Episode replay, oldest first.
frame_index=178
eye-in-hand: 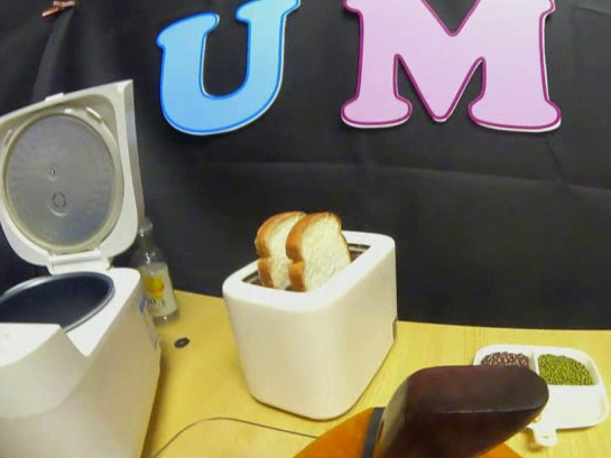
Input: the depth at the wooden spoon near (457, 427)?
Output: 5.3 cm
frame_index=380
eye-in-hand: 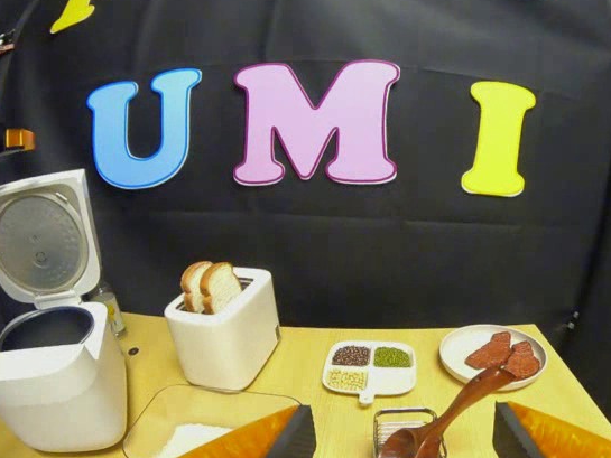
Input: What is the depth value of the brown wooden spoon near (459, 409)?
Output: 28.1 cm
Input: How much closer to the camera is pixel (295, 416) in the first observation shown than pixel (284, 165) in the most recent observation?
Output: 43.2 cm
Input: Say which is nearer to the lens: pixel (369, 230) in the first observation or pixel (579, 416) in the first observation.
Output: Pixel (579, 416) in the first observation
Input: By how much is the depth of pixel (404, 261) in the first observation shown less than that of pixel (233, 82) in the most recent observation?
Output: 15.6 cm
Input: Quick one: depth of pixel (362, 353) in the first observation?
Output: 35.3 cm
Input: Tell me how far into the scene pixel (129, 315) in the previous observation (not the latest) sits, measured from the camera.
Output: 33.9 cm
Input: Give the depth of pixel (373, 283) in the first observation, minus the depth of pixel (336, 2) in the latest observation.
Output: -30.4 cm
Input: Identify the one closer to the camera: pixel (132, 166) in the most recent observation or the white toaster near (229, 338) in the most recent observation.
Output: The white toaster near (229, 338) in the most recent observation
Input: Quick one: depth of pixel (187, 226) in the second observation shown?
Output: 83.2 cm
